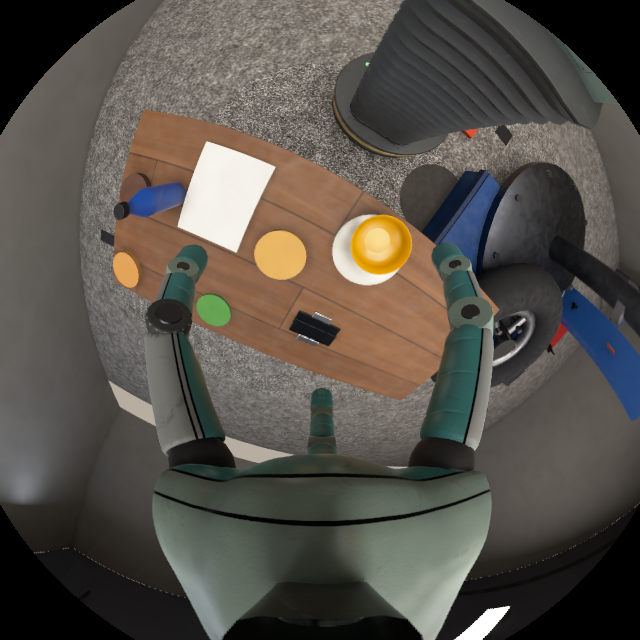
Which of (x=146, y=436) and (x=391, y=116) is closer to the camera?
(x=391, y=116)

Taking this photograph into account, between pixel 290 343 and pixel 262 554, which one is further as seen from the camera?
pixel 290 343

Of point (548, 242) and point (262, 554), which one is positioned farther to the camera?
point (548, 242)

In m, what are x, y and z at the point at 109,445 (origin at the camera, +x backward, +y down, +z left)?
(-2.151, 2.170, 3.640)

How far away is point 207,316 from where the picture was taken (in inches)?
21.45

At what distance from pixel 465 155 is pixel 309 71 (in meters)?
0.981

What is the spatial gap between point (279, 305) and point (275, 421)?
2342 millimetres

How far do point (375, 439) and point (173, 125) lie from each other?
3.519m

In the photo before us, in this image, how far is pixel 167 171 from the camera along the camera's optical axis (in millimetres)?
324

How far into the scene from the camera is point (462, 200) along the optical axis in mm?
849

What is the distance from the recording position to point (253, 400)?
2.186 metres

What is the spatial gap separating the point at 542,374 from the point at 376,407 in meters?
2.938

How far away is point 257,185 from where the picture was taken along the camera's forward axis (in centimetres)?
36.1

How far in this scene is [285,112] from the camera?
77.4 cm

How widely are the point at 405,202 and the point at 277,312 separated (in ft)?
3.312

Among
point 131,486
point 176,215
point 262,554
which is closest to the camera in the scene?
point 262,554

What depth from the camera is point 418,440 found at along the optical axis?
300.1 centimetres

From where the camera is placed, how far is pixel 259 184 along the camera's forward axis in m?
0.360

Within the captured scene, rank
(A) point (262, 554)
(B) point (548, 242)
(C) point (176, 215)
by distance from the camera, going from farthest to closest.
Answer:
(B) point (548, 242)
(C) point (176, 215)
(A) point (262, 554)

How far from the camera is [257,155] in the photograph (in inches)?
13.00

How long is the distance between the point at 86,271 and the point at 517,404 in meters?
6.260

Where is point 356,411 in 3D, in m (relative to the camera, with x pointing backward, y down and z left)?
(-2.306, 1.015, -0.405)

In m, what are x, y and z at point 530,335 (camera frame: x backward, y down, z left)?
(-1.017, 0.104, -1.413)
